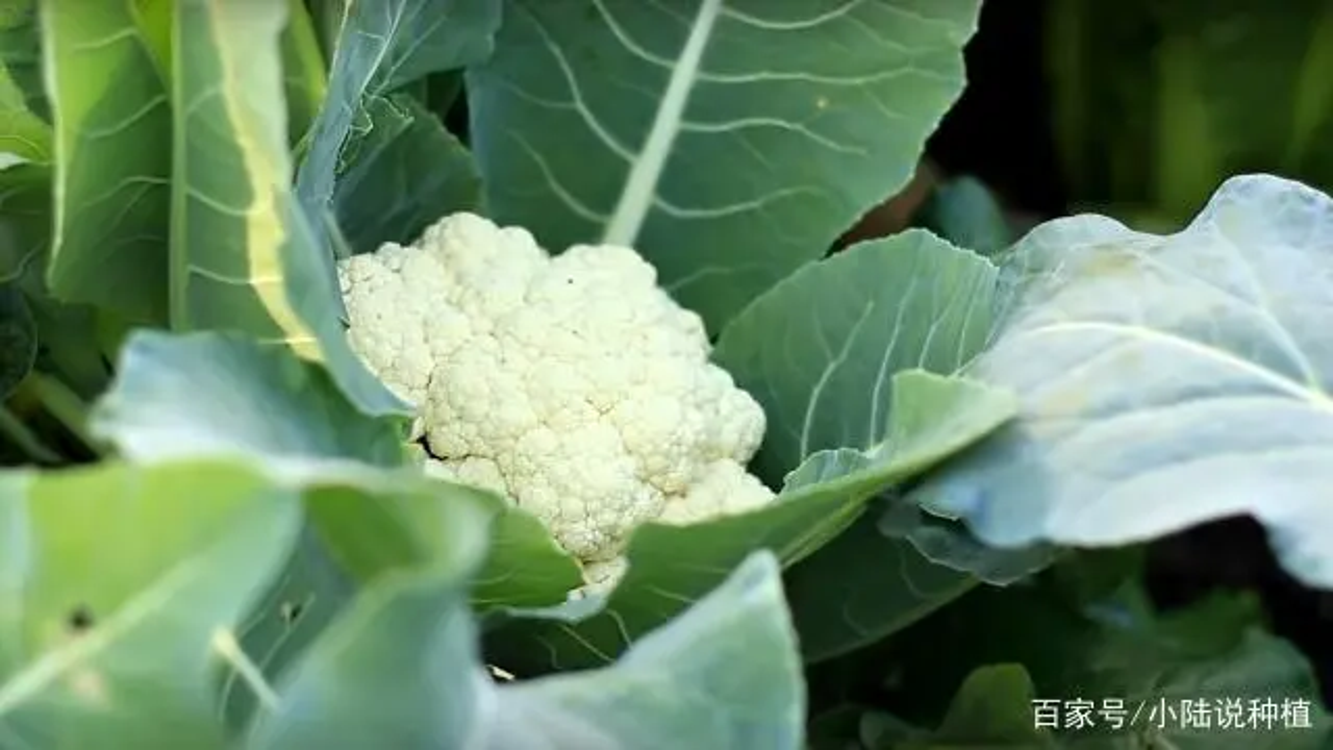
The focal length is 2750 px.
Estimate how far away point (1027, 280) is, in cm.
87.3
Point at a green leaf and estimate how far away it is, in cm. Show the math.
Pixel: (740, 534)
Endpoints: (507, 667), (998, 392)
Size in the image = √((998 − 507)² + (667 − 392)²) = 563 px
Real size ≈ 16.7 cm
Distance = focal length × real size / size in the image = 2750 × 16.7 / 563 = 81.6 cm
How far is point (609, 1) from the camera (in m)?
1.020
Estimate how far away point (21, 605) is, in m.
0.679
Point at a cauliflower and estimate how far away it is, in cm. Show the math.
Pixel: (555, 384)
Endpoints: (346, 259), (759, 505)
Size in the image = √((759 − 346)² + (505 − 259)²) = 481 px
Real size ≈ 16.1 cm
Distance = focal length × real size / size in the image = 2750 × 16.1 / 481 = 92.0 cm
